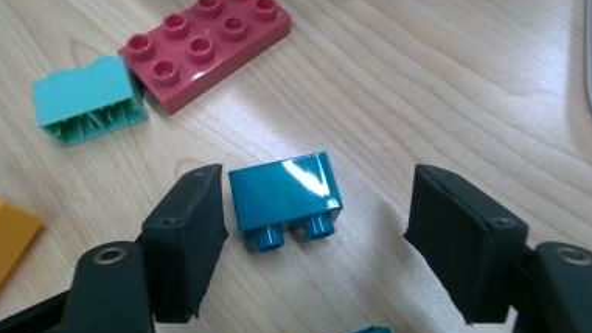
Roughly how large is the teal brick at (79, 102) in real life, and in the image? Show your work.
True span ≈ 3.3 cm
Opposite edges: (37, 116), (134, 84)
Apparent span = sqrt((134 - 37)^2 + (116 - 84)^2) = 102 px
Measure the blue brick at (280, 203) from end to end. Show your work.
True span ≈ 2.7 cm
Opposite edges: (237, 213), (338, 192)
Apparent span = sqrt((338 - 237)^2 + (213 - 192)^2) = 103 px
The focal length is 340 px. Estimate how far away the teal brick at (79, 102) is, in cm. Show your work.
Depth = focal length * true span / apparent span = 340 * 3.3 / 102 = 11.0 cm
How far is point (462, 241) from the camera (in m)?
0.07
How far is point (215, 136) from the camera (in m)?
0.13
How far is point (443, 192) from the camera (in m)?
0.08
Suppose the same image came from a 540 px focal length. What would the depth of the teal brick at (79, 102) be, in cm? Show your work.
Depth = focal length * true span / apparent span = 540 * 3.3 / 102 = 17.5 cm
